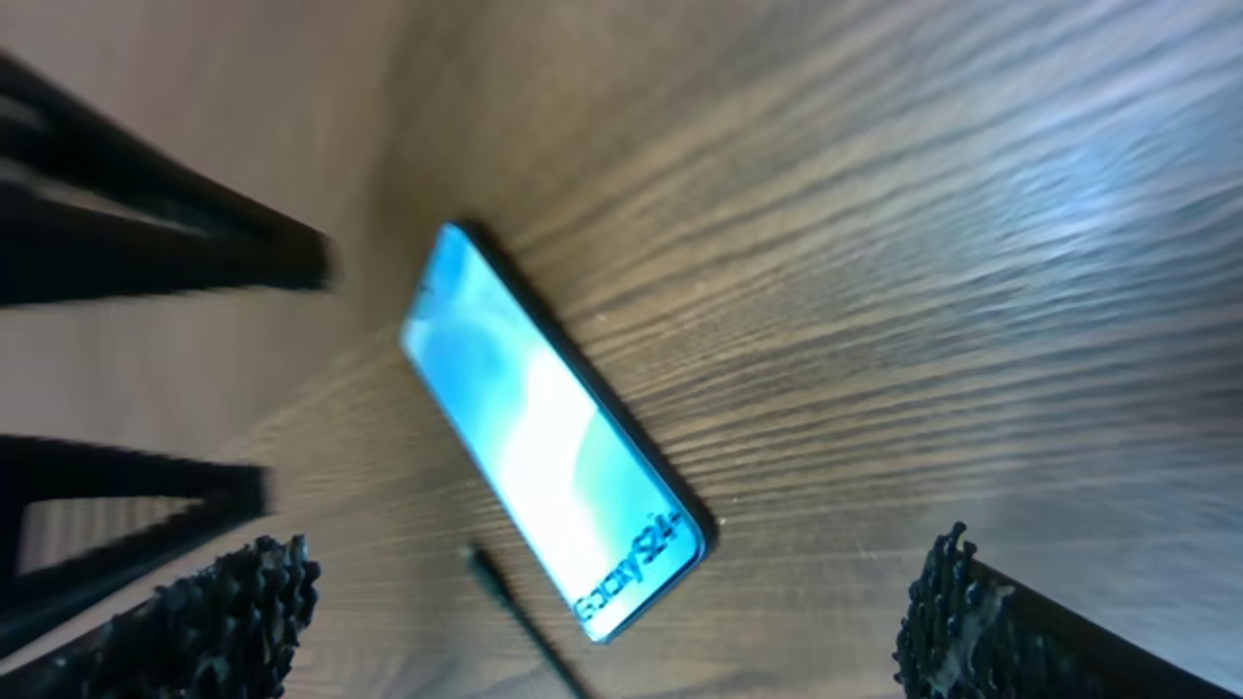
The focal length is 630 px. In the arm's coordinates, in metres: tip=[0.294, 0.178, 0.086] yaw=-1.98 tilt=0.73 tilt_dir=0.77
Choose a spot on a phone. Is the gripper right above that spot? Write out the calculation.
Phone: at (614, 523)
Going straight down, the gripper lands at: (845, 431)
Gap right in the image ≈ -0.074 m
Gap up in the image ≈ -0.046 m
Image right, in the arm's axes = (cos(yaw), sin(yaw)) = (cos(-1.98), sin(-1.98)) = (-0.398, -0.917)
Image up, in the arm's axes = (-sin(yaw), cos(yaw)) = (0.917, -0.398)
Move = gap right * image right + gap up * image up = -0.074 * (-0.398, -0.917) + (-0.046) * (0.917, -0.398) = (-0.013, 0.086) m
Goal = tip + move = (0.294, 0.178) + (-0.013, 0.086) = (0.281, 0.264) m
Distance to move = sqrt((-0.013)^2 + 0.086^2) = 0.087 m
Lined up (within 0.02 m)? 0.087 >= 0.02, so no
